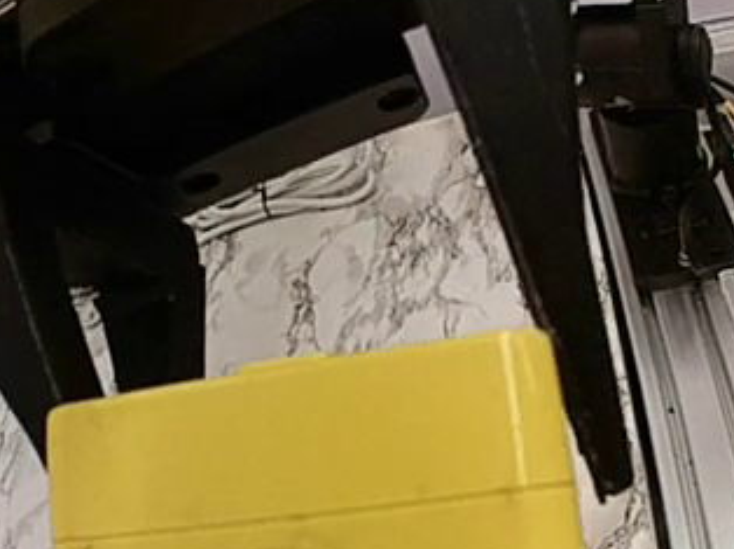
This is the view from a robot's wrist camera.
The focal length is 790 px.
| the spot at (99, 248) depth (from camera) (inches) | 4.8 |
| range the spot at (181, 96) to the spot at (545, 204) (inches) | 2.5 |
| the spot at (391, 414) depth (from camera) (inches) | 2.9 |
| line length the spot at (496, 192) to the spot at (391, 414) (inches) | 1.1 |
